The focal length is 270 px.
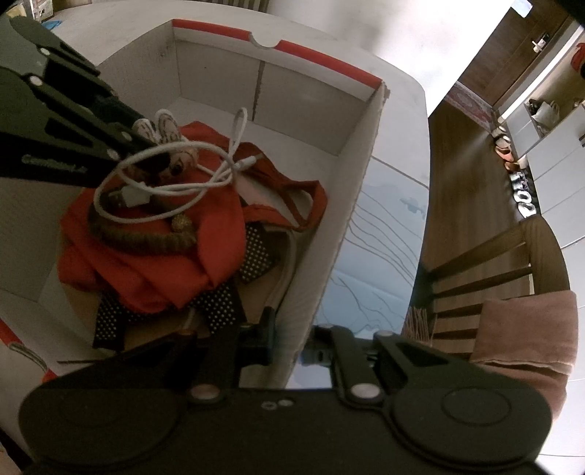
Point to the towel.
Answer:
[526,336]

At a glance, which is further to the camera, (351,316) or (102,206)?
(351,316)

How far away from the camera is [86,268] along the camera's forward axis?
0.130m

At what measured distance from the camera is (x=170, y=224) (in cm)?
15.9

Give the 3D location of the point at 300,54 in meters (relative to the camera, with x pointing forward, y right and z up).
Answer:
(0.178, 0.008, 0.163)

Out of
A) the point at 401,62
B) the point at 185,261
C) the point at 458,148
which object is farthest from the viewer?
the point at 458,148

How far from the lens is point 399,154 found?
0.994 feet

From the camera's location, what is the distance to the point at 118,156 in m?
0.104

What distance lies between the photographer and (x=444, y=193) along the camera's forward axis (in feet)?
4.231

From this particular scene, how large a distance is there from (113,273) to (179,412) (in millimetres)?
117

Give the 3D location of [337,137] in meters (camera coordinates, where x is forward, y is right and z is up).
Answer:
(0.250, 0.046, 0.116)

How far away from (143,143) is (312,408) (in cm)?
14.8

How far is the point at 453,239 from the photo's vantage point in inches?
46.80

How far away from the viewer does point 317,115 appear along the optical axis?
0.233m

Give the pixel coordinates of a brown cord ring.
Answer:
[146, 241]

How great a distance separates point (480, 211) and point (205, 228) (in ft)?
5.545

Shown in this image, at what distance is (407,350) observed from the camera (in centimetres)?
7.8

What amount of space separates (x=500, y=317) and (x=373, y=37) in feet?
3.657

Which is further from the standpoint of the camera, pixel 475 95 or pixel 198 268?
pixel 475 95
